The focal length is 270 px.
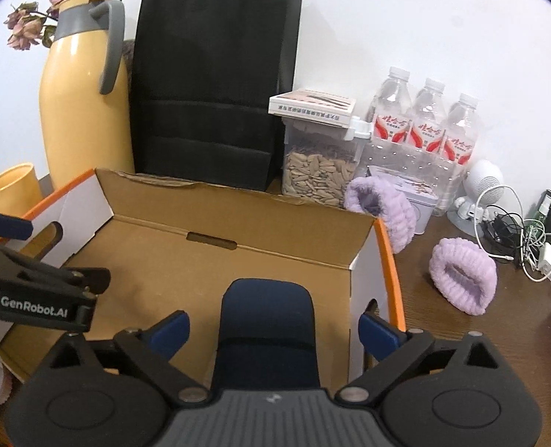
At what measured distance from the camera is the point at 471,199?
394 mm

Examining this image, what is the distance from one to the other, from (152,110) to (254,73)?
17.8 cm

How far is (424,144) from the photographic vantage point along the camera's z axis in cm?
37.0

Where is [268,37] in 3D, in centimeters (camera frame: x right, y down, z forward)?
(-0.9, -23.8, 29.0)

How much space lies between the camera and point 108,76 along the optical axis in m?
0.241

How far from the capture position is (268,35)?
288mm

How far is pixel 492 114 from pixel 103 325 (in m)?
0.619

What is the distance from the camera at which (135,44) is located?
0.330 metres

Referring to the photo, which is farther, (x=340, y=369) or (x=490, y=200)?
(x=490, y=200)

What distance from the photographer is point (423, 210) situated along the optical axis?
344mm

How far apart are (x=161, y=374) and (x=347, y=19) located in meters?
0.486

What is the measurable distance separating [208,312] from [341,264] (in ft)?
0.462

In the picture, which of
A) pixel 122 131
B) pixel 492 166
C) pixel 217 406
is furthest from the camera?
pixel 492 166

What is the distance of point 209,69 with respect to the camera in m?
0.335

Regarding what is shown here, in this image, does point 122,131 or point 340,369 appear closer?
point 340,369

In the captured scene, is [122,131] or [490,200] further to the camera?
[490,200]

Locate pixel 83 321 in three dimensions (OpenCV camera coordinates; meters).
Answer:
(-0.086, 0.042, 0.095)

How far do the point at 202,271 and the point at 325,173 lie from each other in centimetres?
20.5

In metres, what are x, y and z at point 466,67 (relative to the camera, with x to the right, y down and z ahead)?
(0.316, -0.272, 0.320)

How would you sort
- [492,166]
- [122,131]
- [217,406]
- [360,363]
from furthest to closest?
[492,166], [122,131], [360,363], [217,406]

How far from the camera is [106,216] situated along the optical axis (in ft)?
0.950

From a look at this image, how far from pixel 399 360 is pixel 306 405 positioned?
3.4cm

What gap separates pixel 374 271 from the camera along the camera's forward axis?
0.207 meters
